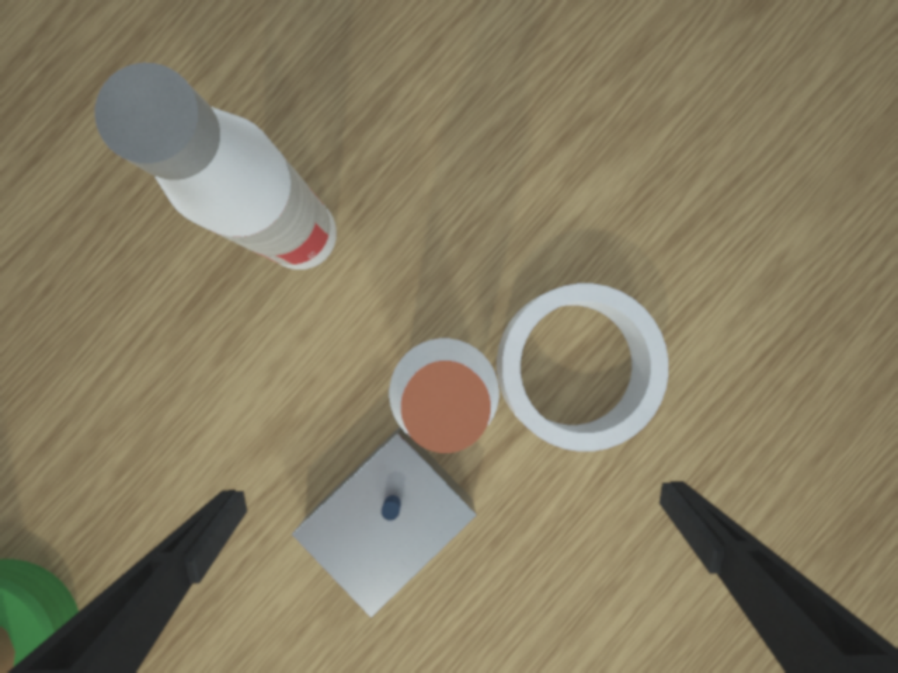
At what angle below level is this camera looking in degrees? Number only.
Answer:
88
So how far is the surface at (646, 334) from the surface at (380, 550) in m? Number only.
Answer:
0.194
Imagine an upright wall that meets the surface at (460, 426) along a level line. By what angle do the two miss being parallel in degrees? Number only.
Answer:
90
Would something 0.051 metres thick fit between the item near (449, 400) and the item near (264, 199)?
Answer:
Yep
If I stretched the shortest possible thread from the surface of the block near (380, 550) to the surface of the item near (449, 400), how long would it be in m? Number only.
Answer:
0.016
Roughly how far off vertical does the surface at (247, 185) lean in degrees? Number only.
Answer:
19
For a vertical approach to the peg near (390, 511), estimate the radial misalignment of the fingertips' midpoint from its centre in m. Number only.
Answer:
0.059
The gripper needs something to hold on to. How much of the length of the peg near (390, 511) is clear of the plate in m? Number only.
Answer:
0.010
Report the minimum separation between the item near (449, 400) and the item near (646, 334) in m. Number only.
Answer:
0.011
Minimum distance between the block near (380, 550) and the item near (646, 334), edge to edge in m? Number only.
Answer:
0.055
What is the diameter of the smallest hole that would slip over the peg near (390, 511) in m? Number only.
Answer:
0.010
